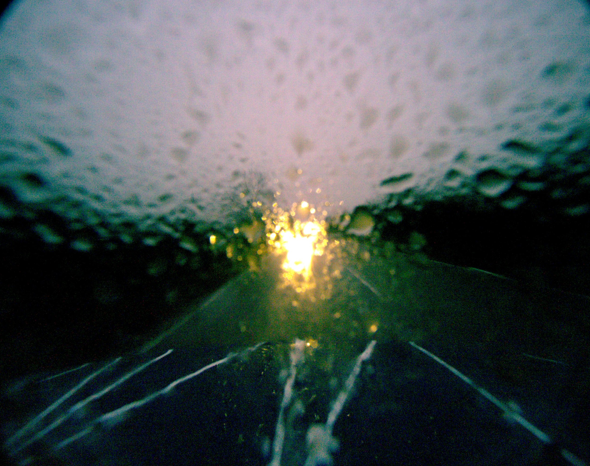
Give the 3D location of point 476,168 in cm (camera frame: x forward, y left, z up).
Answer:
(1334, -1146, 405)

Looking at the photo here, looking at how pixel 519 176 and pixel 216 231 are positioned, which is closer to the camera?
pixel 519 176

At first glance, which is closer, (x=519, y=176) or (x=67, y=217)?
(x=67, y=217)

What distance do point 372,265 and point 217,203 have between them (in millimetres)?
29535

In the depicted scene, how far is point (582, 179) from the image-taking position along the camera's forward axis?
9.29 m

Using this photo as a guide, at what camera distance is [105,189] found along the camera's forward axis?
280 inches

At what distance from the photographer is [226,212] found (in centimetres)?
3333

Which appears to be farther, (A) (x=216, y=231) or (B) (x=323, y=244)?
(B) (x=323, y=244)

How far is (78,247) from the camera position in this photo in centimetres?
609

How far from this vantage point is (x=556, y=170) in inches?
339

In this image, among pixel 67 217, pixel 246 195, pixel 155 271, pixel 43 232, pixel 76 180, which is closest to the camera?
pixel 43 232

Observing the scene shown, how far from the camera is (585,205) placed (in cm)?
830

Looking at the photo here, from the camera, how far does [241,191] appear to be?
33848mm

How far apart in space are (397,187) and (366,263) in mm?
19268

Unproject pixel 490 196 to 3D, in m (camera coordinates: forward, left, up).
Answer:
(11.91, -10.99, 2.05)

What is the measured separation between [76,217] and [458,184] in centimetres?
2111

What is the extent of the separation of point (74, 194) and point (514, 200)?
1804 cm

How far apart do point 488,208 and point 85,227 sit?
58.5ft

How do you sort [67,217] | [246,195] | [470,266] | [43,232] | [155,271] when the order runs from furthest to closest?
1. [246,195]
2. [155,271]
3. [470,266]
4. [67,217]
5. [43,232]

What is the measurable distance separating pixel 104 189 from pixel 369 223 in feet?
102

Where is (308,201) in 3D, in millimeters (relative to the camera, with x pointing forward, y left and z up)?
(2715, -169, 387)

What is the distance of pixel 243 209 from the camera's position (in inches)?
1393

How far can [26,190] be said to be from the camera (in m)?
5.79
